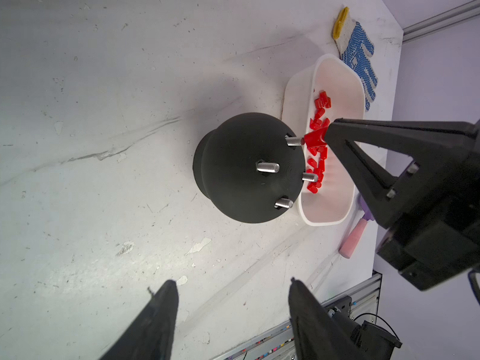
> move needed by the fingertips to reach the bare protruding screw at pixel (264, 166), gripper frame
0.9 inches right, 0.6 inches up, 3.9 inches forward
